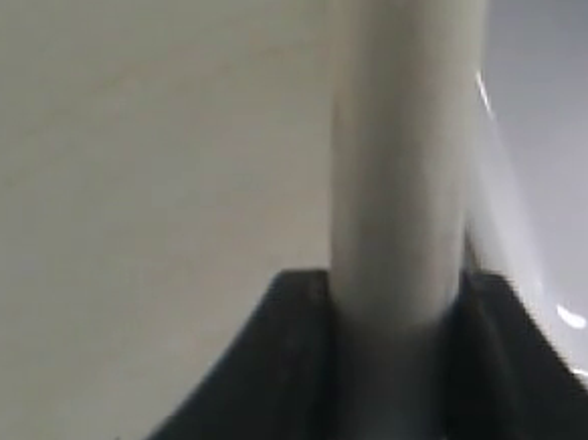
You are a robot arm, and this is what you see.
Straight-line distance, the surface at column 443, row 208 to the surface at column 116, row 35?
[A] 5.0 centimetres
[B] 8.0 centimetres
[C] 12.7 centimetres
C
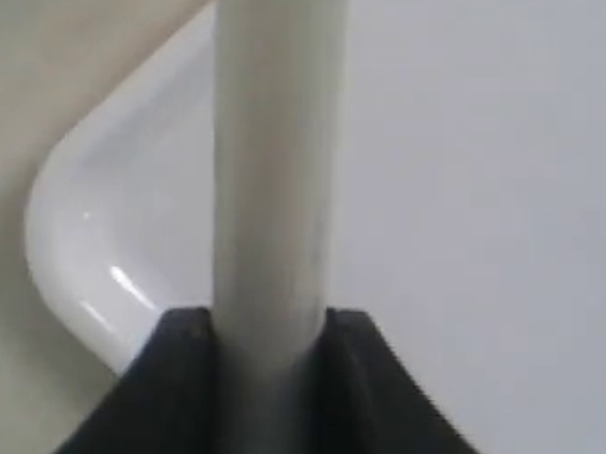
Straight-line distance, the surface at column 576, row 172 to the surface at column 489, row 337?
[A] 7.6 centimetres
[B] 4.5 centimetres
B
